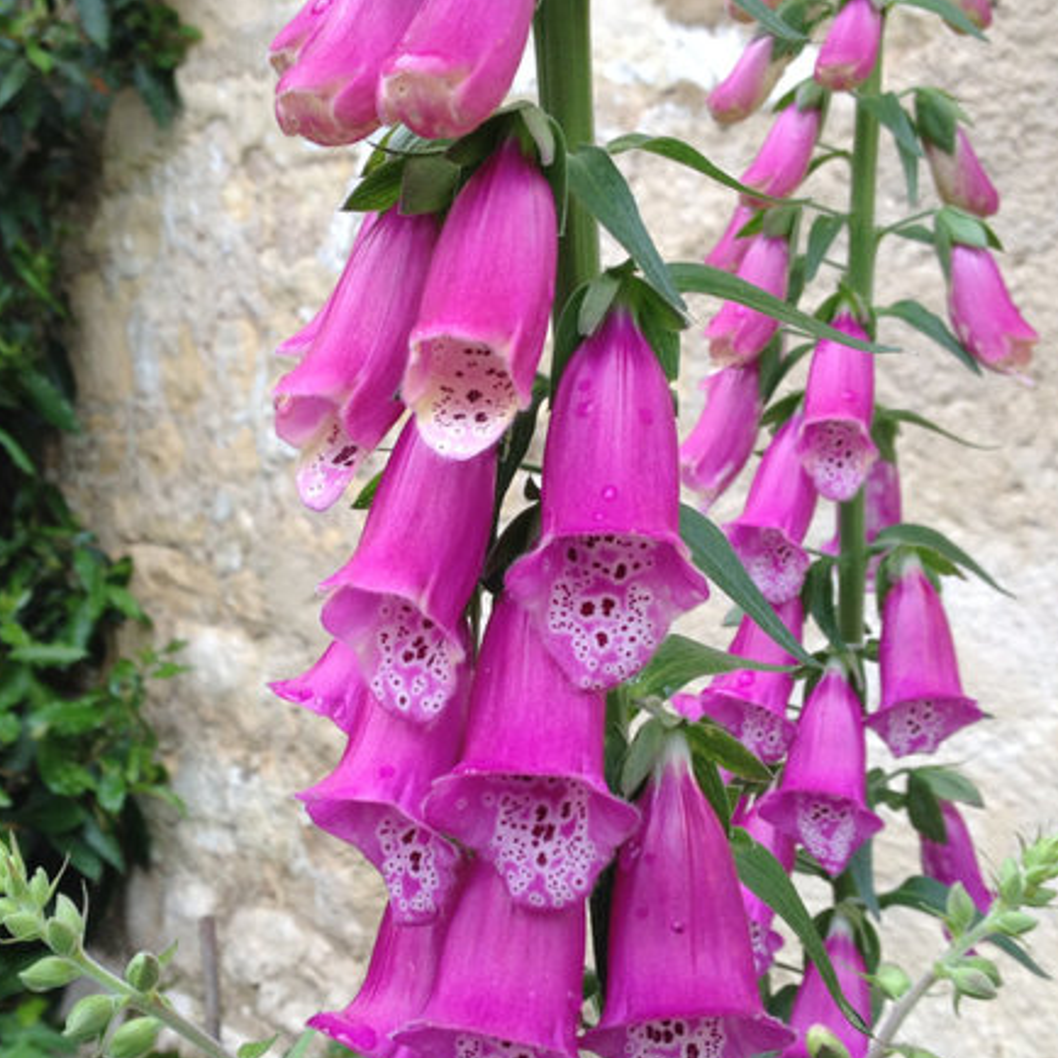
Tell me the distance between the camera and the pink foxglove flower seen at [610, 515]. 245 mm.
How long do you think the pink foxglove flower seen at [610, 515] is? 48 mm.
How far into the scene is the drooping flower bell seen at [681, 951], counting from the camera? 255 mm.
